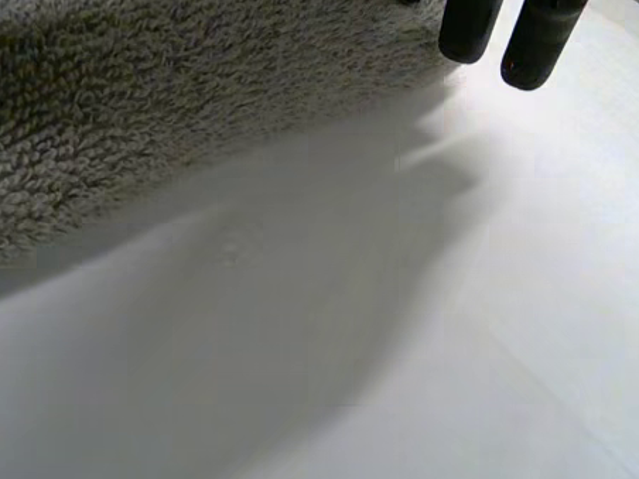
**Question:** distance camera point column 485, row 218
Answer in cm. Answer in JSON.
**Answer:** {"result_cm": 23.6}

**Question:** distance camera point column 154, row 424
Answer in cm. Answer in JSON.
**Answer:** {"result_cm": 16.0}

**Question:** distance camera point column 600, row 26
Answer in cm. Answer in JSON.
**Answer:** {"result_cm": 41.7}

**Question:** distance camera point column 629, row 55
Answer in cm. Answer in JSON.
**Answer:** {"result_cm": 38.8}

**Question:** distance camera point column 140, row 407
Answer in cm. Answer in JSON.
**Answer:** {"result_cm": 16.1}

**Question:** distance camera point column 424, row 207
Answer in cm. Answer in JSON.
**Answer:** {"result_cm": 22.9}

